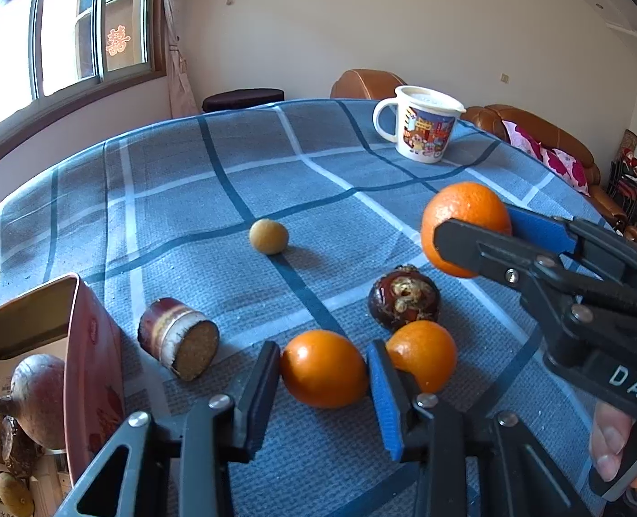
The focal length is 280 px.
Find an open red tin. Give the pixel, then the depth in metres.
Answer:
[94,367], 0.093 metres

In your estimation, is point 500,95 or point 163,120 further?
point 500,95

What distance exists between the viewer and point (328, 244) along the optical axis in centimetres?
21.0

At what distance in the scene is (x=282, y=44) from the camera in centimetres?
175.5

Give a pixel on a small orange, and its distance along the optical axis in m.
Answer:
(323, 367), 0.101 m

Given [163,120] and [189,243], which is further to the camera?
[163,120]

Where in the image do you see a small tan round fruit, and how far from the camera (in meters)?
(268, 236), 0.188 meters

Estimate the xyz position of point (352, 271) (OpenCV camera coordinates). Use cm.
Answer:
(2.4, 0.9, 19.0)

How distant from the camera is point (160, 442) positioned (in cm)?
5.9

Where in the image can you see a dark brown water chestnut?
[403, 296]

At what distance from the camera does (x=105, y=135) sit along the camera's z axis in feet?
3.710

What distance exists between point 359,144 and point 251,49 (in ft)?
7.207

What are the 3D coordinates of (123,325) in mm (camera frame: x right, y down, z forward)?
(-126, 41, 142)

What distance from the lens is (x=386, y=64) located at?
1.866 metres

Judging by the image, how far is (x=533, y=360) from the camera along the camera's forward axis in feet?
0.436

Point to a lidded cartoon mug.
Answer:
[420, 122]

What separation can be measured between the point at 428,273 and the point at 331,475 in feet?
0.481

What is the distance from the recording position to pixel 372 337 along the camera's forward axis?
15.0 cm

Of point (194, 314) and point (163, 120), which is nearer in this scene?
point (194, 314)

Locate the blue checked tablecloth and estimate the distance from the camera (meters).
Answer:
[185,205], 0.242 meters

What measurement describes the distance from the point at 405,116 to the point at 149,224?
0.334 m

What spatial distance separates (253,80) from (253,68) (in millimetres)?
111

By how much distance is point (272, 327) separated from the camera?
15.2 centimetres
